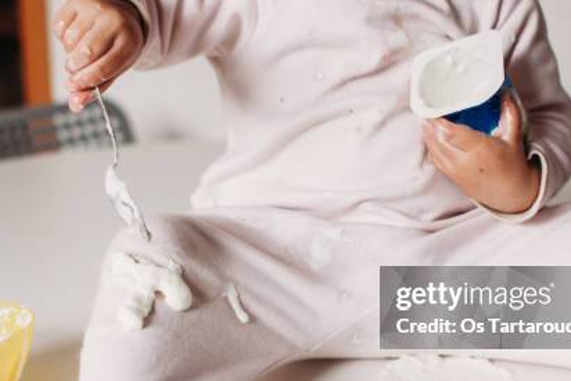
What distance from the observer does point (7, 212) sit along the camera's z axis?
3.24ft

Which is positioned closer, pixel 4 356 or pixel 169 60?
pixel 4 356

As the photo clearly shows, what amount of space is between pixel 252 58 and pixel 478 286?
0.22 meters

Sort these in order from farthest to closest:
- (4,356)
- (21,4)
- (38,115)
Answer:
(21,4) > (38,115) > (4,356)

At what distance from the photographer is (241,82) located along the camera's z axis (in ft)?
2.32

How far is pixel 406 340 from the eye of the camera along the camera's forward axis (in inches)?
25.5

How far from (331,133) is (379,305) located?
0.42 feet

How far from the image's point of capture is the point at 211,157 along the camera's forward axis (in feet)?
3.91

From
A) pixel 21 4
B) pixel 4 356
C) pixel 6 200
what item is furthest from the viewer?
pixel 21 4

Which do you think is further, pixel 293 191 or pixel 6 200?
pixel 6 200

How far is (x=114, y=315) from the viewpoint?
56 centimetres

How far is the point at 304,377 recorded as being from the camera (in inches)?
24.8

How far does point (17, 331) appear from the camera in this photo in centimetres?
57

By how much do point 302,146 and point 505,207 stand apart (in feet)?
0.49

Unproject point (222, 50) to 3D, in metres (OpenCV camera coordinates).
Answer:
(-0.05, -0.10, 0.71)

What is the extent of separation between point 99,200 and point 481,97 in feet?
1.66

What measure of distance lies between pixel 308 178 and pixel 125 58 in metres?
0.16

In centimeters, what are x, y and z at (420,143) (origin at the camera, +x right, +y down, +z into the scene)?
(10, -3, 69)

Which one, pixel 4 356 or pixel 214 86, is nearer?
pixel 4 356

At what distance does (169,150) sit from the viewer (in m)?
1.22

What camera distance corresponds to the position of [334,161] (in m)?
0.69

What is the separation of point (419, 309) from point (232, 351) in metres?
0.14

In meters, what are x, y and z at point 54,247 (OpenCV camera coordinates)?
(-0.20, 0.05, 0.87)
